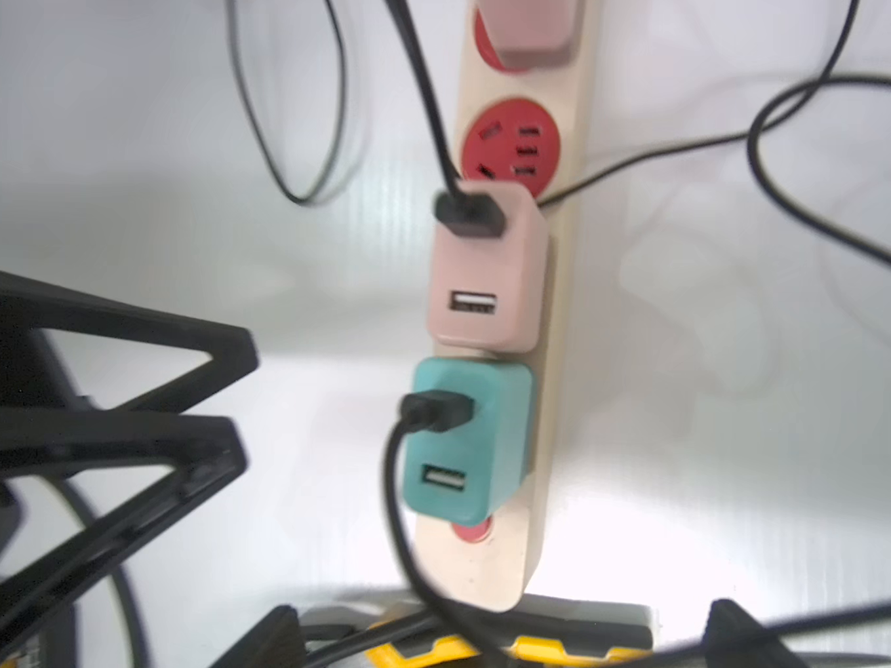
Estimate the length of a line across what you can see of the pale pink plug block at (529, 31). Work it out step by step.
True span ~ 2.9 cm
Edges: (486, 31), (575, 31)
Span in pixels = 575 - 486 = 89 px
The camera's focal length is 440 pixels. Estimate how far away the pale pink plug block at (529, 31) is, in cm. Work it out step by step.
Distance from the camera = focal length * true span / span in pixels = 440 * 2.9 / 89 = 14.3 cm
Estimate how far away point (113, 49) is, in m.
0.261
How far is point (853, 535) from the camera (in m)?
0.160
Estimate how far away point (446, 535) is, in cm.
16.6
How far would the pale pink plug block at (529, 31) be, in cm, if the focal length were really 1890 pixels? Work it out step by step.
Distance from the camera = focal length * true span / span in pixels = 1890 * 2.9 / 89 = 61.6 cm
